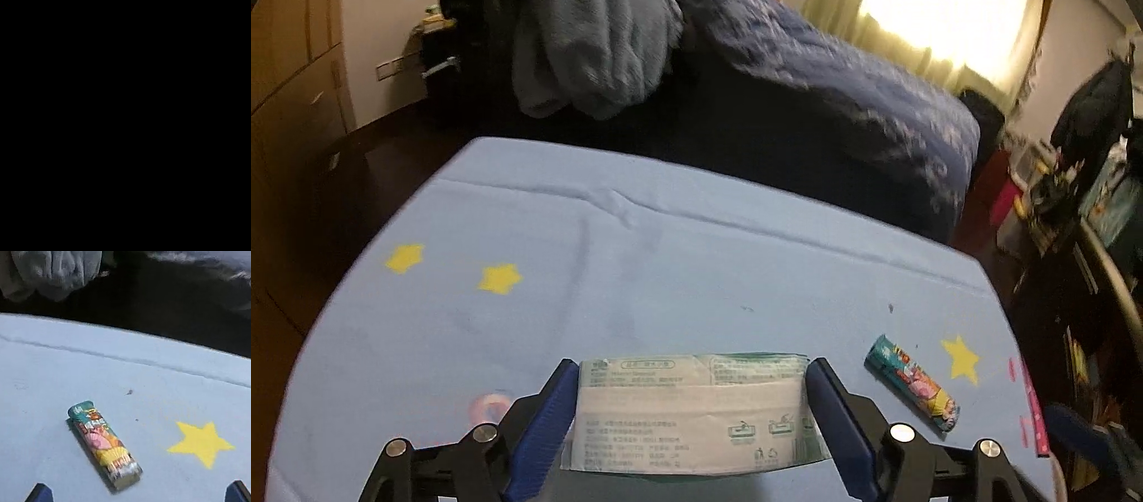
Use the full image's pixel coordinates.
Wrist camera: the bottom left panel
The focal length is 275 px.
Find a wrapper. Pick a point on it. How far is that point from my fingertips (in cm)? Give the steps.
Where the fingertips would meet: pixel (142, 490), depth ≈ 12.9 cm
Wrapper: pixel (105, 445), depth ≈ 19.0 cm
Ahead = object depth - fingertip depth = 19.0 - 12.9 = 6.1 cm
Right of the fingertips ≈ -2.6 cm
Down from the fingertips ≈ -1.5 cm
Total distance = √(ahead² + right² + down²) = √(6.1² + (-2.6)² + (-1.5)²) = 6.8 cm
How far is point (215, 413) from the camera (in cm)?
23.6
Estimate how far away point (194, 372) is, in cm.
27.7
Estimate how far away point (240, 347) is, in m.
0.520
